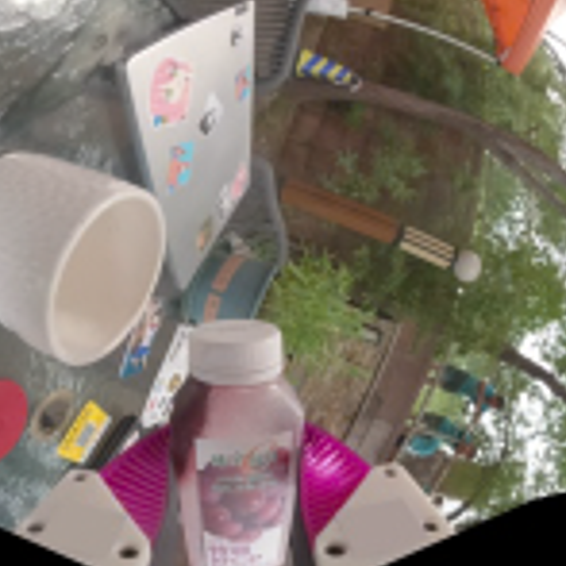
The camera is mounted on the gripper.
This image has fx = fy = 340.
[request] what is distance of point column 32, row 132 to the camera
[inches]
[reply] 5.7 inches.
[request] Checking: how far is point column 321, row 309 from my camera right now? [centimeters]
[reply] 48.8 centimeters.
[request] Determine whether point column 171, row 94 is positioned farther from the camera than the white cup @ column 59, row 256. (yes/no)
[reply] Yes.
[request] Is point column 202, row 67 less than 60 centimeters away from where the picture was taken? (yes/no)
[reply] Yes.
